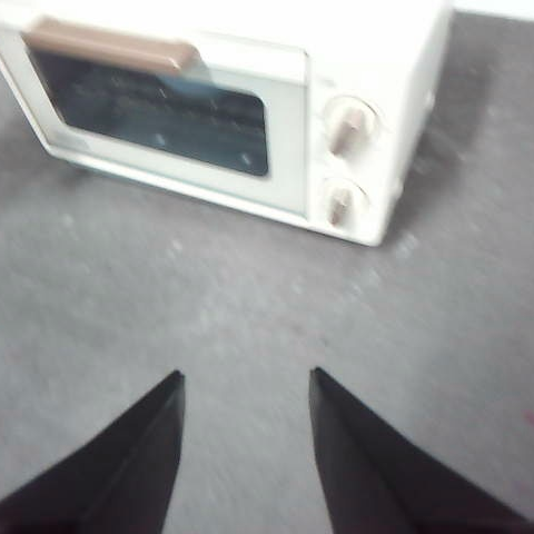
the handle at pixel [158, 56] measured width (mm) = 23
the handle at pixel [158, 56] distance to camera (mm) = 341
